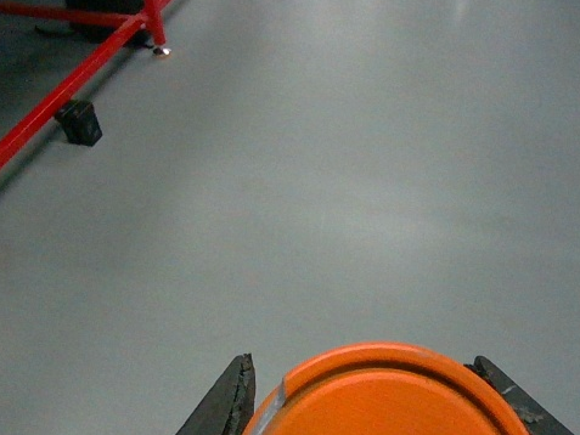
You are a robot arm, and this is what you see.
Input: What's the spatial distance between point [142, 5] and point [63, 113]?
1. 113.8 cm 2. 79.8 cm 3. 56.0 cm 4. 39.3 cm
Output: 2
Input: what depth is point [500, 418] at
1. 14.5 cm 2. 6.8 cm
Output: 2
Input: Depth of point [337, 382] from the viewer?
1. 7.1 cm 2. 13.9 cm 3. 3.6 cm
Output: 1
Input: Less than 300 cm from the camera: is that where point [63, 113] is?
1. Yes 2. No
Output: 1
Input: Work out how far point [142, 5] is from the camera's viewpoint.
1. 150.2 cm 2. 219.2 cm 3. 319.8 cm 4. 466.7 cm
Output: 2
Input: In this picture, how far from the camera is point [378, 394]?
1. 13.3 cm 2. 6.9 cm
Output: 2
